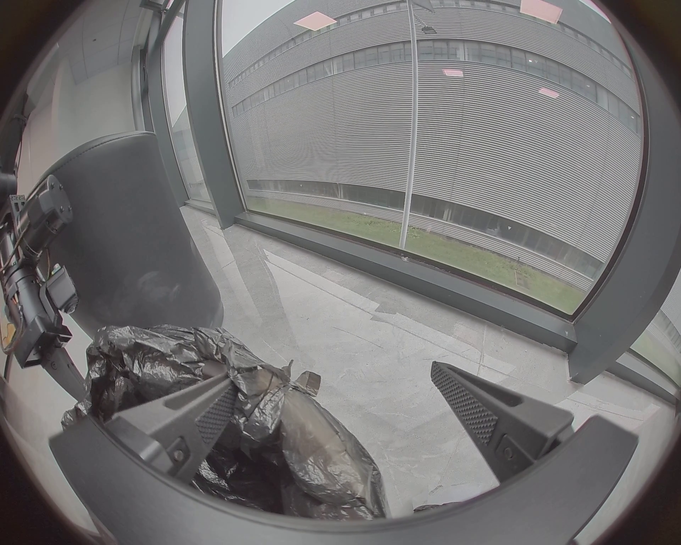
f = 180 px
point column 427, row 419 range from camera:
23 centimeters
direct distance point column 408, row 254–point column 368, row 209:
17 centimeters
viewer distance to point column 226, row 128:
64 centimeters
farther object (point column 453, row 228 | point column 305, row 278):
Point column 305, row 278
